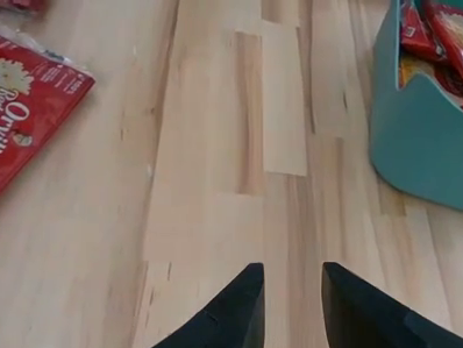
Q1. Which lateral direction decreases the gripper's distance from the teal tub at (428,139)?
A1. right

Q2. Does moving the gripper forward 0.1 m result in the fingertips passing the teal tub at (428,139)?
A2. no

